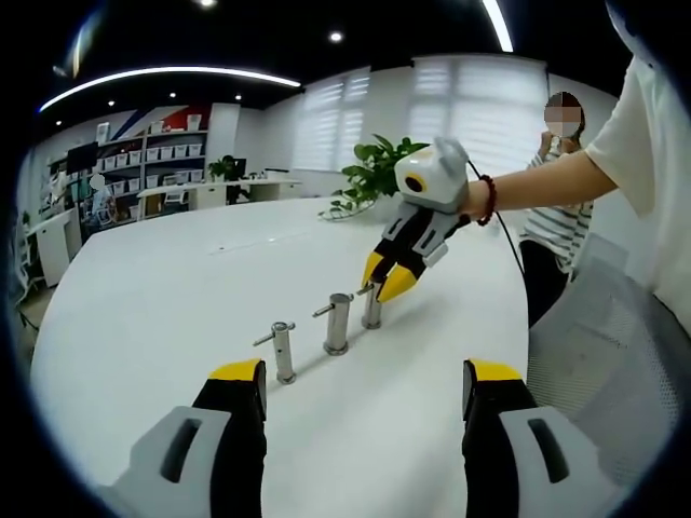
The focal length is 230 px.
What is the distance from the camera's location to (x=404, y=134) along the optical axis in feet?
8.251

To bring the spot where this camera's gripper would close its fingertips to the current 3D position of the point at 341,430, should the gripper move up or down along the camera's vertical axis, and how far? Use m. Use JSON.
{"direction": "down", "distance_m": 0.075}

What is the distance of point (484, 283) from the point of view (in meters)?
0.457

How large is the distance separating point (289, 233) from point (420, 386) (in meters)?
0.528

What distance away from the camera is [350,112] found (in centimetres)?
295.8

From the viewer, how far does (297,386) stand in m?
0.182

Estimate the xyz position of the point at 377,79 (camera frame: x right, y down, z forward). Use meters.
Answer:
(0.247, -2.681, 2.526)

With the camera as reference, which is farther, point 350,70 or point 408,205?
point 350,70

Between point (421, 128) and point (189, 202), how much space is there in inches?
136.59

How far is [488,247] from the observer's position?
30.99 inches

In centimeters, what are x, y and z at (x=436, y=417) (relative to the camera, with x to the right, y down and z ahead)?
(6.8, 13.7, 16.2)

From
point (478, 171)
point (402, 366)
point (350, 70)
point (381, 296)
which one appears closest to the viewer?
point (402, 366)

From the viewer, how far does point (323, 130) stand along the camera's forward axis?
3362 millimetres

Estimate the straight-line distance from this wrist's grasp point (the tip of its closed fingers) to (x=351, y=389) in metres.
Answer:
0.095

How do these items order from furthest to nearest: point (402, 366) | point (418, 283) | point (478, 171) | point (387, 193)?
point (478, 171) > point (387, 193) > point (418, 283) > point (402, 366)

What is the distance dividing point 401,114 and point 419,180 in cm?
293.4

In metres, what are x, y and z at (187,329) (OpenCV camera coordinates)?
(-0.211, 0.081, 0.211)

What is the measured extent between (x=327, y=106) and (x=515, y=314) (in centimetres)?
407.6

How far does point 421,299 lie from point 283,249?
31.6 cm

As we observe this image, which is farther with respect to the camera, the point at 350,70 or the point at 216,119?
the point at 216,119

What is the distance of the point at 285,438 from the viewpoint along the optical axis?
13.0cm

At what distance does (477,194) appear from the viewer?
0.825 ft

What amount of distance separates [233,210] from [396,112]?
261.5 centimetres

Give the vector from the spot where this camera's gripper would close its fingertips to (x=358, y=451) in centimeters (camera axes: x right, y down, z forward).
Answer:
(-0.5, 8.4, 1.4)

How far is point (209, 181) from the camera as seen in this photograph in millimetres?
2816

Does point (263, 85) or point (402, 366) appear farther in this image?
point (263, 85)

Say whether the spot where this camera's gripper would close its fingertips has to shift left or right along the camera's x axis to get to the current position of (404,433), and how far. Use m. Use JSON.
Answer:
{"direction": "right", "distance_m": 0.033}
